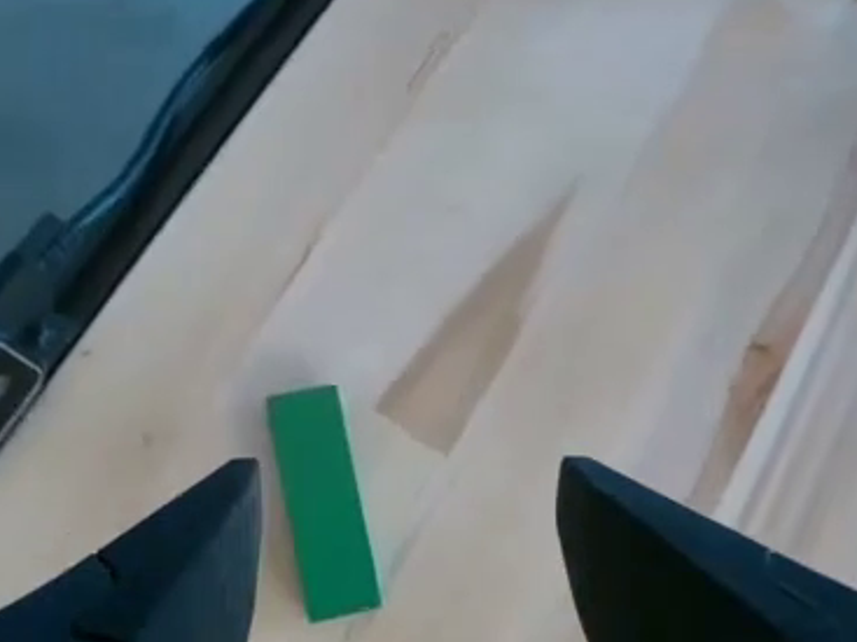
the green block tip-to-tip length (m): 0.07
